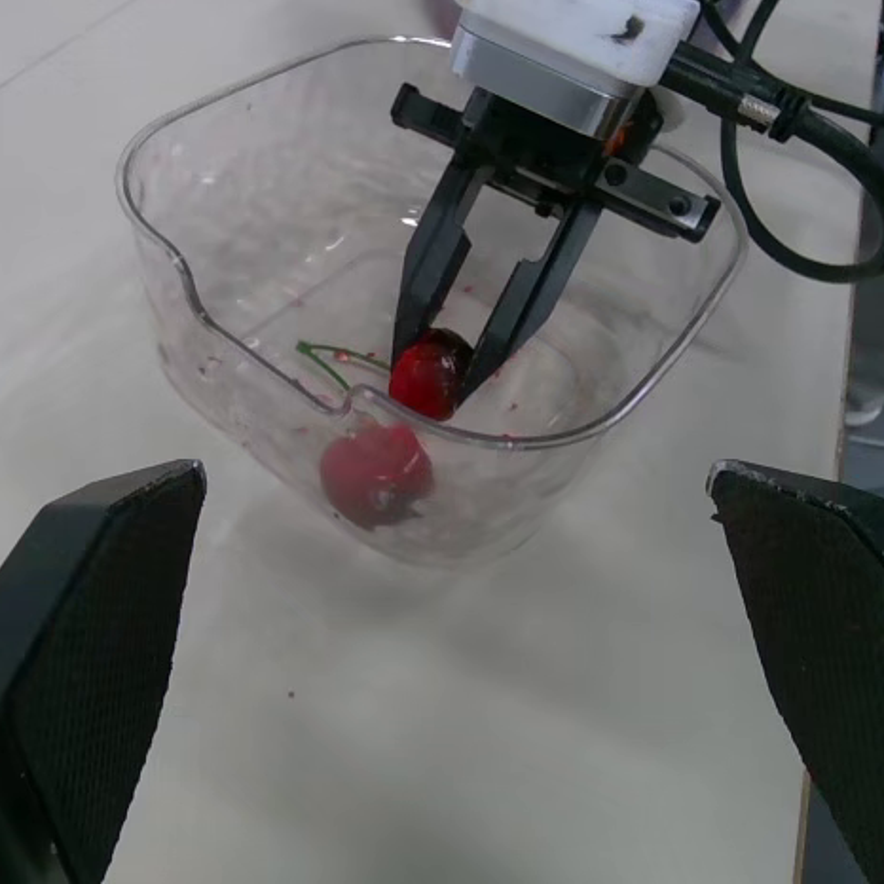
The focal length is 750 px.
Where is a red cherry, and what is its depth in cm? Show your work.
Pixel: (429, 372)
Edge pixels: (398, 360), (459, 380)
Apparent size = sqrt((459 - 398)**2 + (380 - 360)**2) = 64 px
Real size ~ 2.0 cm
Distance = focal length * real size / apparent size = 750 * 2.0 / 64 = 23.4 cm
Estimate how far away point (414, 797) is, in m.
0.181
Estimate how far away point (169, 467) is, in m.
0.098
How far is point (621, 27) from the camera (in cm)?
13.5
